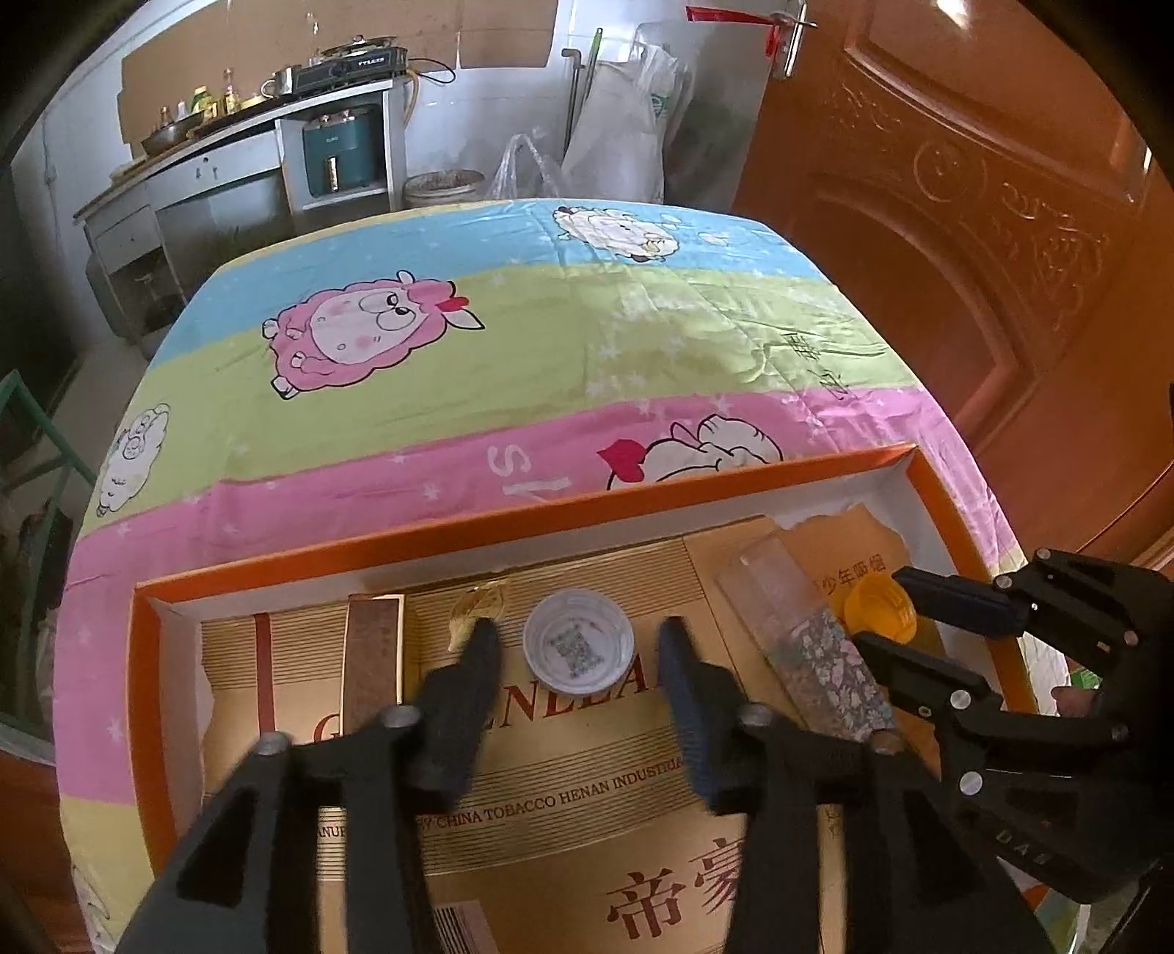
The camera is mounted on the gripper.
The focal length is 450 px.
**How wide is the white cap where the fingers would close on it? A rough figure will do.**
0.03 meters

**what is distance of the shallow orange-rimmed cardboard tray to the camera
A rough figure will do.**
0.09 meters

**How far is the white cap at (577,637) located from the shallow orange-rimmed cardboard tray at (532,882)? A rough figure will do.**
0.07 meters

